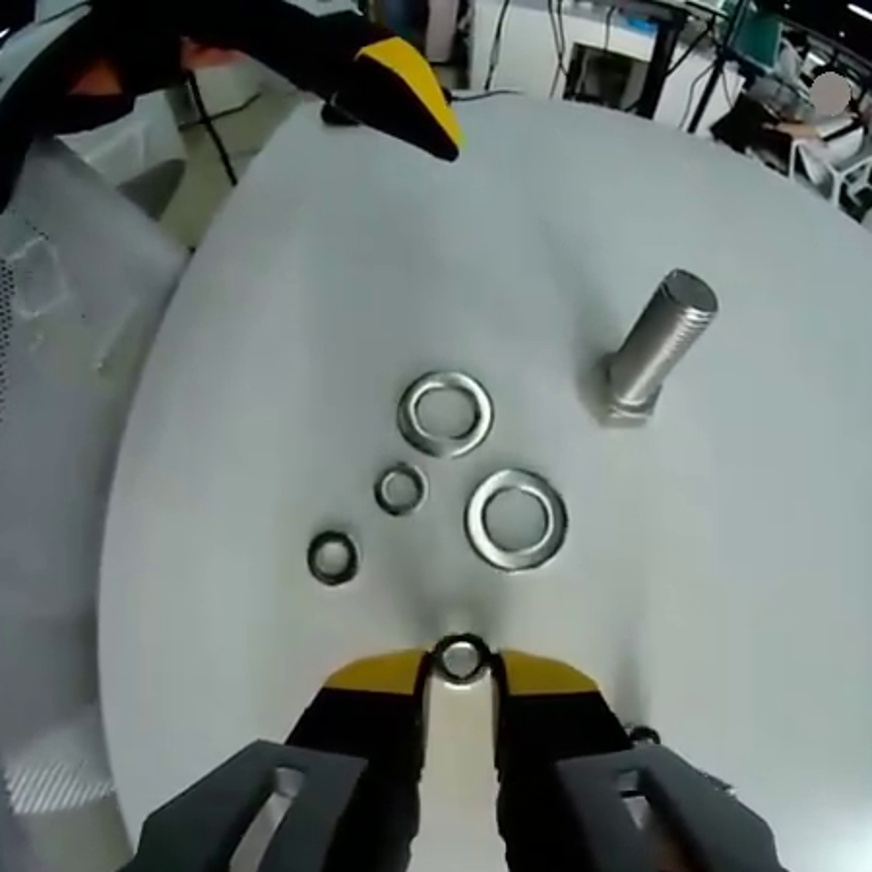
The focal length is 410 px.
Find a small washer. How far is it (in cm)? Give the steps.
Position in the image: (442, 446)
Opposite edges: (398, 415), (493, 415)
Size in pixels = 493 - 398 = 95 px
True size ~ 3.6 cm
Depth = focal length * true size / size in pixels = 410 * 3.6 / 95 = 15.5 cm
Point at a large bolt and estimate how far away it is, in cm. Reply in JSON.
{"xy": [681, 311], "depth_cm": 9.6}
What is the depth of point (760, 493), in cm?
14.4
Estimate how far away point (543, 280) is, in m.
0.18
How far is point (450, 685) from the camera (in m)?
0.12
